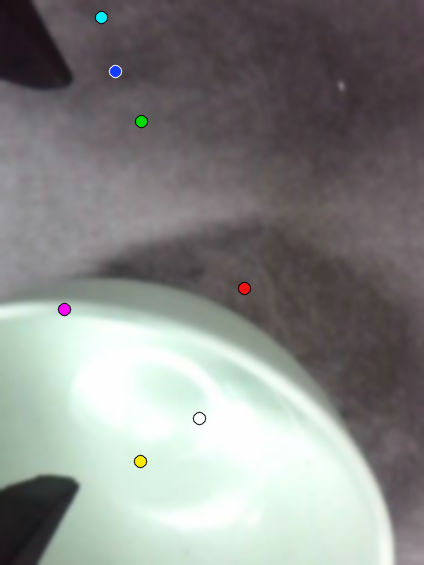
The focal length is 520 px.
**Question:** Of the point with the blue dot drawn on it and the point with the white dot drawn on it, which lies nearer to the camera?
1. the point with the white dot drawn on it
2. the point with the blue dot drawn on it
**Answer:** 2

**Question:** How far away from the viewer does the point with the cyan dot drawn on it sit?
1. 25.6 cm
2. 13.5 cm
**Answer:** 2

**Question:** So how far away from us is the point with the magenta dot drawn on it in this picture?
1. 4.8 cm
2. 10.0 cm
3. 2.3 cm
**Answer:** 2

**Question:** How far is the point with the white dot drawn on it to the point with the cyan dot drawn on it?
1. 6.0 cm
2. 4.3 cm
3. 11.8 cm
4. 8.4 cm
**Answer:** 3

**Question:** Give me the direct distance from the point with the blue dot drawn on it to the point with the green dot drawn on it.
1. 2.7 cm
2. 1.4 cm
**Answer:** 2

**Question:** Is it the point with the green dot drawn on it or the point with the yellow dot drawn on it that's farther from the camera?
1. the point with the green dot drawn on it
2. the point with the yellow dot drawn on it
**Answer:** 2

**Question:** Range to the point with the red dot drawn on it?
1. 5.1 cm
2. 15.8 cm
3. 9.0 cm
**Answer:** 2

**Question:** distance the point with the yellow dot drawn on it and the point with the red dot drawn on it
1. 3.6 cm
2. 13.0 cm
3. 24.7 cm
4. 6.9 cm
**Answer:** 4

